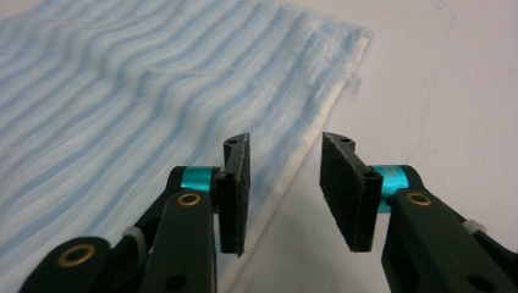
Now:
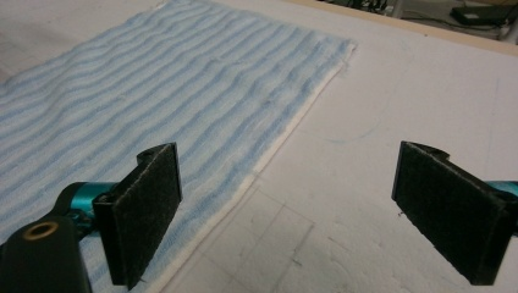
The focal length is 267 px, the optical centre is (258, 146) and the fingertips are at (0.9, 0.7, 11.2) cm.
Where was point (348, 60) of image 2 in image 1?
[359, 67]
